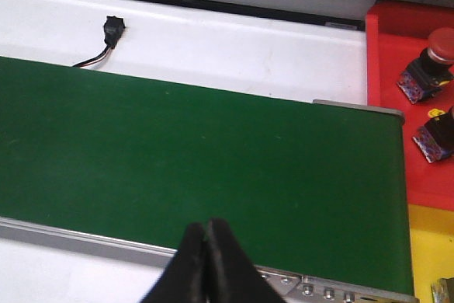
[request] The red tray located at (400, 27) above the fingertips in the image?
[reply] yes
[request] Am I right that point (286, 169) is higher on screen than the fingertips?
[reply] yes
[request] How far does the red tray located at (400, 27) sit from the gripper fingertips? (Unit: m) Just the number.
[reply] 0.442
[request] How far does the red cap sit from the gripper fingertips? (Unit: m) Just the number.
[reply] 0.354
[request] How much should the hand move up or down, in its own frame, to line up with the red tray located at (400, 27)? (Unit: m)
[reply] up: 0.044
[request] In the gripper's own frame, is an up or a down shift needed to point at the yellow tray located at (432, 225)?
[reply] down
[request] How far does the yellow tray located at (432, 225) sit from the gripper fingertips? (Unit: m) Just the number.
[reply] 0.304
